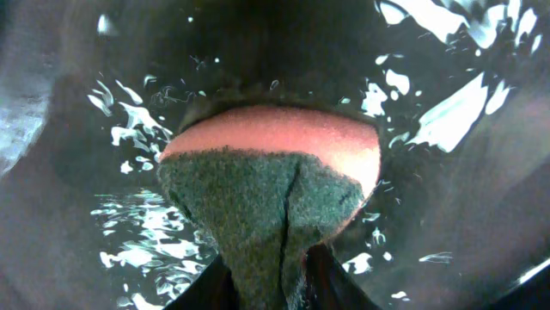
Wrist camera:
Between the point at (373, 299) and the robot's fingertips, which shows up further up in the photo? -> The robot's fingertips are further up in the photo.
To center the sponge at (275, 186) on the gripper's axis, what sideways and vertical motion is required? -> Roughly 1 millimetre to the right and 36 millimetres up.
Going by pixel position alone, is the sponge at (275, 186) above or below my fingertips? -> In the image, the sponge at (275, 186) is above the fingertips.
